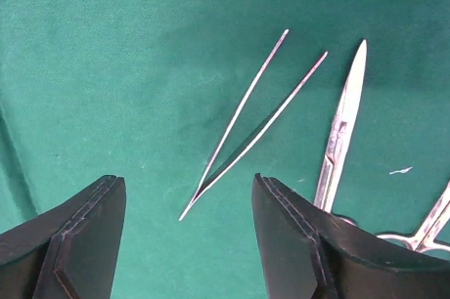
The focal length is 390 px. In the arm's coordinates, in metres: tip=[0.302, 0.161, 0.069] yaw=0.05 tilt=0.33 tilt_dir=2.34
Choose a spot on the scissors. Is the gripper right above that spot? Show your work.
Scissors: pixel (422, 241)
Spot straight below the gripper: (209, 98)
Offset right in the picture ~ 0.129 m
Offset up in the picture ~ -0.080 m
Picture right, in the arm's axes = (cos(yaw), sin(yaw)) = (cos(0.05), sin(0.05)) = (0.999, 0.050)
Picture up, in the arm's axes = (-sin(yaw), cos(yaw)) = (-0.050, 0.999)
Move = offset right * picture right + offset up * picture up = 0.129 * (0.999, 0.050) + (-0.080) * (-0.050, 0.999) = (0.133, -0.073) m
Goal = tip + move = (0.302, 0.161) + (0.133, -0.073) = (0.435, 0.088) m
Distance to move = sqrt(0.133**2 + (-0.073)**2) = 0.152 m
Lined up (within 0.02 m)? 0.152 >= 0.02, so no
